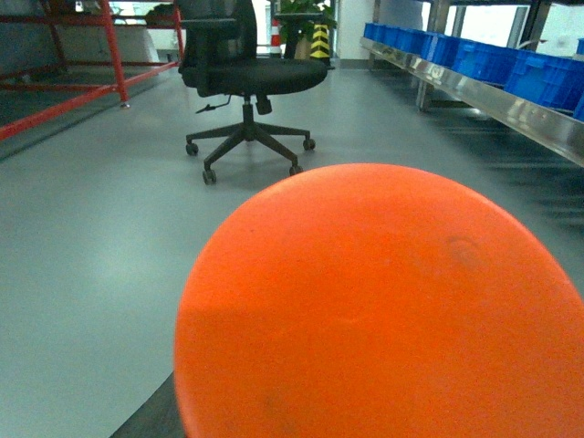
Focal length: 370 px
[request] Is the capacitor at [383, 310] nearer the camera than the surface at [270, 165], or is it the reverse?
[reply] the capacitor at [383, 310]
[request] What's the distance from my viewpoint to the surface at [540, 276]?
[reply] approximately 7.9 cm
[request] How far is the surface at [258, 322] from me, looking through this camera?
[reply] approximately 7.4 cm
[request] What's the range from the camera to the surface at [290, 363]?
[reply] approximately 6.9 cm
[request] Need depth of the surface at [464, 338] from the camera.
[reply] approximately 7.0 cm
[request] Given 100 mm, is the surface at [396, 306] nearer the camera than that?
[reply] yes
